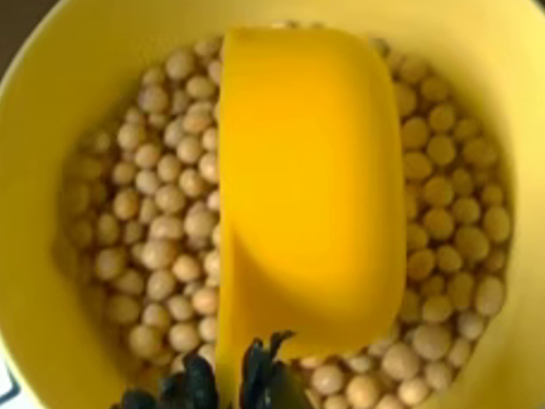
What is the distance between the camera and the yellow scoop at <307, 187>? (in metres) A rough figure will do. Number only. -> 0.13
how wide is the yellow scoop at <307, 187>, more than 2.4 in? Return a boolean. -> false
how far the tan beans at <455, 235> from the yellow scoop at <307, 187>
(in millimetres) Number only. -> 52
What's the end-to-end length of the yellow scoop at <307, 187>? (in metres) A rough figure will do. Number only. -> 0.06
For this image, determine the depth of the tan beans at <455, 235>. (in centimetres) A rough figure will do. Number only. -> 17
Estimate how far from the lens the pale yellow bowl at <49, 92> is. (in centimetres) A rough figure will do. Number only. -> 17
